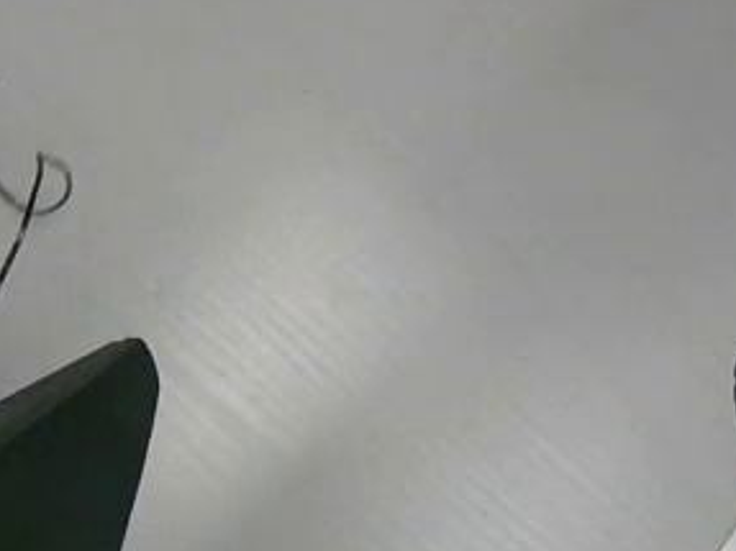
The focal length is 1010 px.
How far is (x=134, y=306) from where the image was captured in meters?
0.328

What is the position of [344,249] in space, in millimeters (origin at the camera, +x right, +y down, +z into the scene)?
(-7, -9, 348)

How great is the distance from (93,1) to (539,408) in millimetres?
206

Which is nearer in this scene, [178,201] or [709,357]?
[178,201]

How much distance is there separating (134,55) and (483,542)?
0.202m

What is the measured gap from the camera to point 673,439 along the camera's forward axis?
0.367 m

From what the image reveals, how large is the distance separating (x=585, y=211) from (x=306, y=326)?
0.115 metres

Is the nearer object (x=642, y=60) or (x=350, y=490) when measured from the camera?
(x=350, y=490)

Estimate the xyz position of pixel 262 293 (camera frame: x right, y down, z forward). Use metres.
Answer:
(-0.034, 0.006, 0.338)

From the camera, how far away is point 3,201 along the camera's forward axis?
1.061 ft

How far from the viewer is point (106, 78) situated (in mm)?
337

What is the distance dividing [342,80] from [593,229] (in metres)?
0.108

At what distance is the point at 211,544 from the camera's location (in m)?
0.322

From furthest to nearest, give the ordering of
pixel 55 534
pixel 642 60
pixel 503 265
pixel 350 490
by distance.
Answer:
pixel 642 60
pixel 503 265
pixel 350 490
pixel 55 534

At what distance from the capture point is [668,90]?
0.390 m

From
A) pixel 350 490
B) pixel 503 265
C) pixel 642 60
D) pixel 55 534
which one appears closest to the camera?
pixel 55 534

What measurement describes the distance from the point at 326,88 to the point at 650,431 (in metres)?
0.171

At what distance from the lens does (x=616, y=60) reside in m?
0.387

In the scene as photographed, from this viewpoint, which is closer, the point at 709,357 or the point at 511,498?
the point at 511,498

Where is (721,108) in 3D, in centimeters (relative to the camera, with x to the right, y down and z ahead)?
(14.4, -6.8, 39.6)

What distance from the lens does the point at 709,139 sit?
0.392 m

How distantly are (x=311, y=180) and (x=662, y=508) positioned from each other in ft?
0.570

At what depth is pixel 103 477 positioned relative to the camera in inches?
5.22
